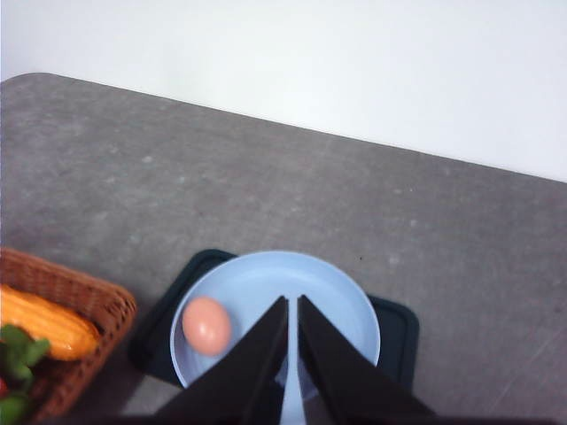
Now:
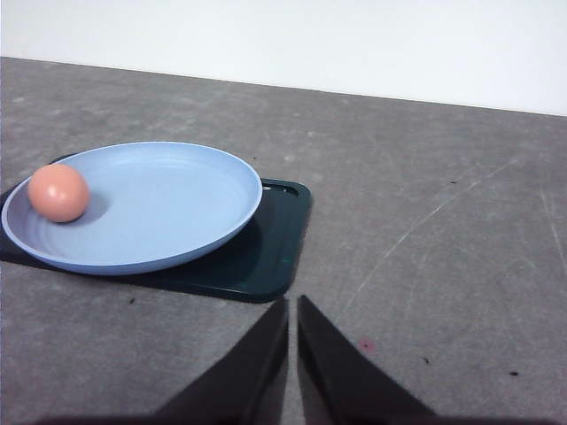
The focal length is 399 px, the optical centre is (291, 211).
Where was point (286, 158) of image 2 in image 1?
[391, 260]
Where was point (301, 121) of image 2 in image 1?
[403, 203]
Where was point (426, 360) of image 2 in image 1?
out of view
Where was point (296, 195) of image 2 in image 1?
[406, 324]
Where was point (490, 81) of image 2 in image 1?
out of view
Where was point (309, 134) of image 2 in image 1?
[412, 223]
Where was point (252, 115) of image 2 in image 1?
[355, 191]
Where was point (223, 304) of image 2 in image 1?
out of view
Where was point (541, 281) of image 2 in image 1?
out of view
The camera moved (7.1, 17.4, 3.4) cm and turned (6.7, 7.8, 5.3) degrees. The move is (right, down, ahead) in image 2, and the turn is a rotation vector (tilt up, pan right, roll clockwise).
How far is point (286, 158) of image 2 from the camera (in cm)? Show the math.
Match in image 1: (391, 260)
Lens distortion: small
Without the rotation = (391, 260) rotated by (-6.7, -7.8, -5.3) degrees = (342, 299)
Shift in y = 299 - 158 = 141 px
Pixels from centre = 299 - 211 = 88 px
Depth = (focal length · move down - pixels from centre · move ahead) / shift = (399 · 17.4 - 88 · 3.4) / 141 = (6942.6 - 299.2) / 141 = 6643.4 / 141 = 47.1 cm
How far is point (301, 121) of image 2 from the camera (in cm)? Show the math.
Match in image 1: (403, 203)
Lens distortion: small
Without the rotation = (403, 203) rotated by (-6.7, -7.8, -5.3) degrees = (347, 242)
Shift in y = 242 - 121 = 121 px
Pixels from centre = 242 - 211 = 31 px
Depth = (focal length · move down - pixels from centre · move ahead) / shift = (399 · 17.4 - 31 · 3.4) / 121 = (6942.6 - 105.4) / 121 = 6837.2 / 121 = 56.5 cm
